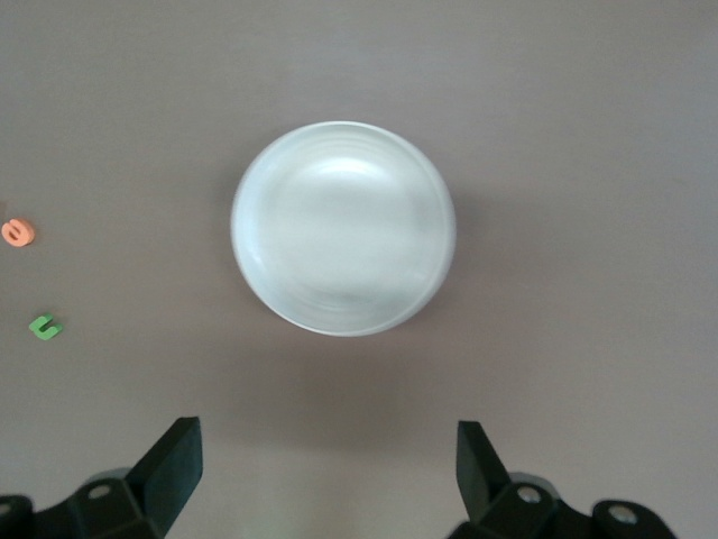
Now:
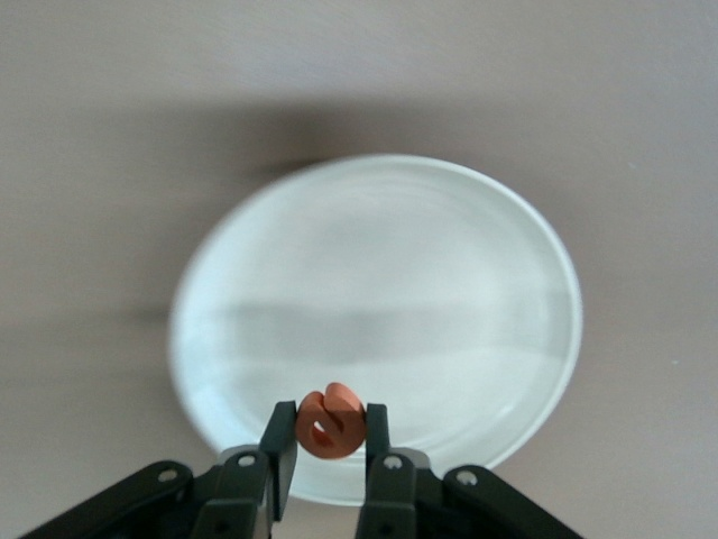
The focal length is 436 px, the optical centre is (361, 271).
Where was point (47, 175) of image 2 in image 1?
[192, 112]
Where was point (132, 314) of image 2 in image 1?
[214, 193]
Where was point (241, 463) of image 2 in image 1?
on the gripper
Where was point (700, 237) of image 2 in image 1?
[532, 201]
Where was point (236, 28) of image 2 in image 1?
[294, 56]
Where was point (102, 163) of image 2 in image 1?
[219, 110]
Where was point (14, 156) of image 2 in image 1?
[179, 101]
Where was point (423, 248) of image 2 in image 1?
[371, 179]
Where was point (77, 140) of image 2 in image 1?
[210, 97]
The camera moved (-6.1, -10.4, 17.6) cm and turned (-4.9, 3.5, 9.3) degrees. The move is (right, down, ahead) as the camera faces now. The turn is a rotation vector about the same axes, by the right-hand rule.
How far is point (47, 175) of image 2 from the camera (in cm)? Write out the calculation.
Match in image 1: (192, 112)
Lens distortion: small
Without the rotation = (192, 112) rotated by (4.9, -3.5, -9.3) degrees = (126, 97)
Disparity in x = 126 - 47 = 79 px
Pixels from centre = 126 - 361 = -235 px
Depth = (focal length * move right - pixels from centre * move ahead) / disparity = (436 * (-6.1) - (-235) * 17.6) / 79 = (-2659.6 - (-4136)) / 79 = 1476.4 / 79 = 18.7 cm
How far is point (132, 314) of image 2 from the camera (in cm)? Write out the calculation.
Match in image 1: (214, 193)
Lens distortion: small
Without the rotation = (214, 193) rotated by (4.9, -3.5, -9.3) degrees = (167, 180)
Disparity in y = 180 - 314 = -134 px
Pixels from centre = 180 - 271 = -91 px
Depth = (focal length * move down - pixels from centre * move ahead) / disparity = (436 * (-10.4) - (-91) * 17.6) / (-134) = (-4534.4 - (-1601.6)) / (-134) = -2932.8 / (-134) = 21.9 cm
